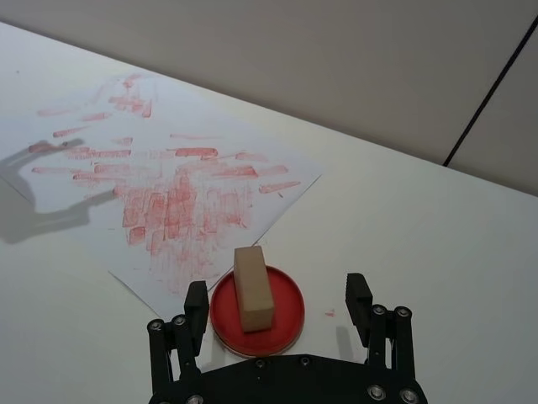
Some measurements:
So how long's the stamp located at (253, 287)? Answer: 5 cm
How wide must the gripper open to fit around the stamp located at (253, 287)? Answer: 2 cm
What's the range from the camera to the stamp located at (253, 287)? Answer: 20 cm
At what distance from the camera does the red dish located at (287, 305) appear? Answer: 23 cm
